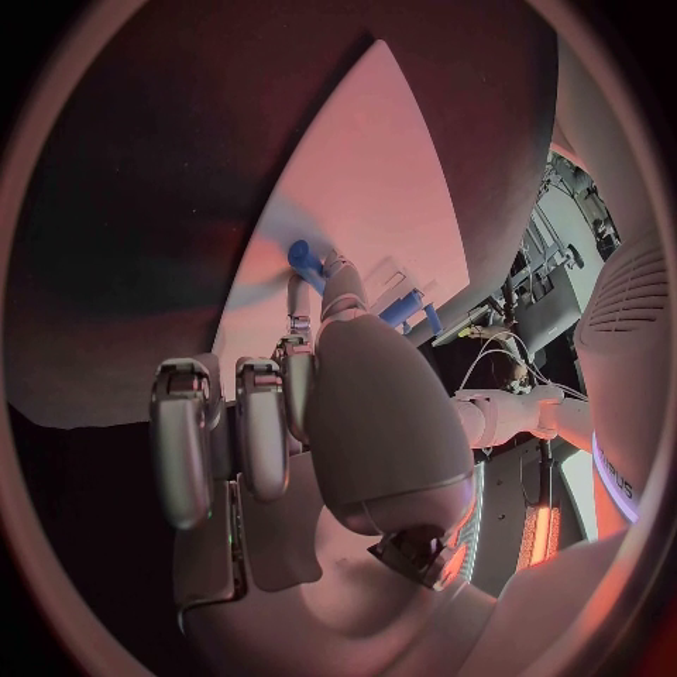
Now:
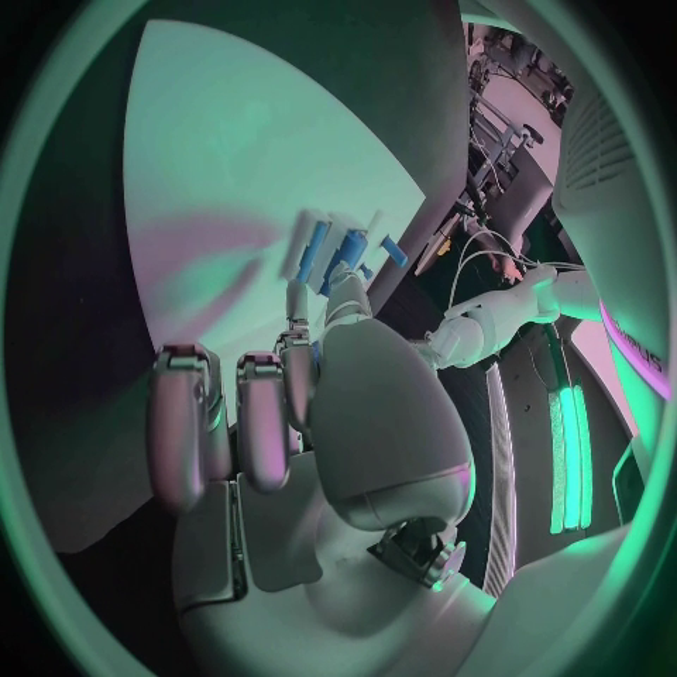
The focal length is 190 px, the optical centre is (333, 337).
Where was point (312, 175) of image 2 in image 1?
[407, 234]
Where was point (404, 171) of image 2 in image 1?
[463, 257]
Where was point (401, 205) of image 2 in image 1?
[450, 282]
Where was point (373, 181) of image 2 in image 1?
[440, 256]
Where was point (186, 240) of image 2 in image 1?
[310, 229]
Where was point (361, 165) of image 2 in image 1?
[439, 242]
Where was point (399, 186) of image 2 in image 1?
[455, 268]
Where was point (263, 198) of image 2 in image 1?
[372, 232]
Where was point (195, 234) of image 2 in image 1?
[317, 229]
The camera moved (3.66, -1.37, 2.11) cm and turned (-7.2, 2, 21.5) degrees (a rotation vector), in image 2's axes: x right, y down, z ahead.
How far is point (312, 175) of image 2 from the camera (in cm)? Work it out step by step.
Match in image 1: (407, 234)
Lens distortion: too large to triangulate
Depth by eye ≈ 10.7 cm
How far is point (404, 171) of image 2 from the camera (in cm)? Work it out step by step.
Match in image 1: (463, 257)
Lens distortion: too large to triangulate
Depth by eye ≈ 18.1 cm
